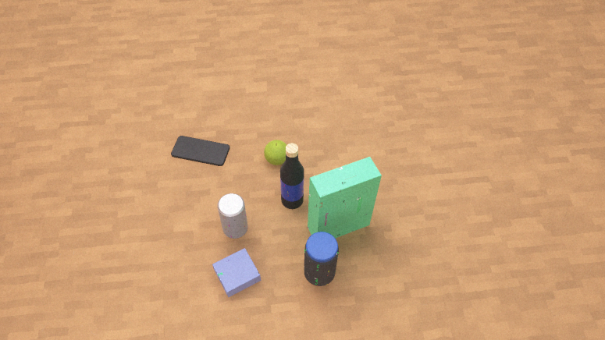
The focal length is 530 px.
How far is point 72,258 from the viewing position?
1.326 metres

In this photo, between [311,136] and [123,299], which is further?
[311,136]

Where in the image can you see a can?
(233, 215)

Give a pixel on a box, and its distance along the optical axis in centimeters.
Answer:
(343, 198), 121.1 centimeters

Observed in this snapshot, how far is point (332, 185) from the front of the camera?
118.0cm

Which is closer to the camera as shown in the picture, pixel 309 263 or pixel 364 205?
pixel 309 263

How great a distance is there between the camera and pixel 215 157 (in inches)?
58.98

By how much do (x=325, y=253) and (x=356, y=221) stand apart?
186mm

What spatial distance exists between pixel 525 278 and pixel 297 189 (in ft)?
1.986

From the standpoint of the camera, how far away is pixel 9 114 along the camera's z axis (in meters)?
1.591

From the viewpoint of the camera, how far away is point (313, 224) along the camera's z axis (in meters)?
1.311

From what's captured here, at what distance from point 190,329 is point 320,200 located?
1.415 feet

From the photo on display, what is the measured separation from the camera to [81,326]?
122.8 centimetres

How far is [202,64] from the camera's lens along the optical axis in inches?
67.72

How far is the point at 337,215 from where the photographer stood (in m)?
1.268

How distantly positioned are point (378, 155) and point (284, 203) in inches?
12.43

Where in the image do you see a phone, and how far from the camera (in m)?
(201, 150), 1.511 m

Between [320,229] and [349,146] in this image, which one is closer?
[320,229]

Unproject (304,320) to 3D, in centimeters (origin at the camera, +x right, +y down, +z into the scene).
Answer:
(0.6, 35.4, 124.4)

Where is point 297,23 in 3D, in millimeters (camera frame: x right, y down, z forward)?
(-19, -509, 1839)
